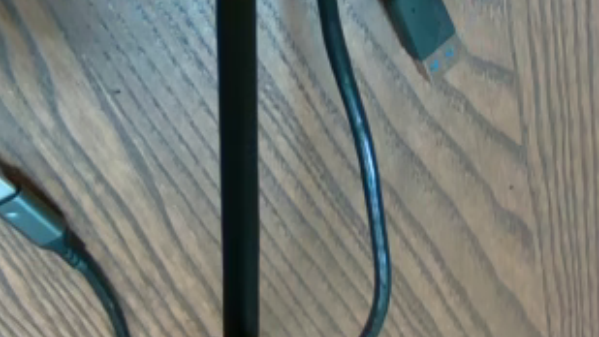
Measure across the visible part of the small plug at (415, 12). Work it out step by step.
Physical size ≈ 1.6 cm
Edges: (392, 22), (442, 1)
Apparent size = √((442 − 392)² + (22 − 1)²) = 54 px
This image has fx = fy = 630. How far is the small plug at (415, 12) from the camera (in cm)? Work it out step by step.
Depth = focal length × physical size ÷ apparent size = 630 × 1.6 ÷ 54 = 18.7 cm
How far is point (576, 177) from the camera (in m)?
0.248
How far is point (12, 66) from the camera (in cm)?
16.2
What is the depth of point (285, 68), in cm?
18.5
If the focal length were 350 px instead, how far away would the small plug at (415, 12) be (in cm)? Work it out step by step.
Depth = focal length × physical size ÷ apparent size = 350 × 1.6 ÷ 54 = 10.4 cm
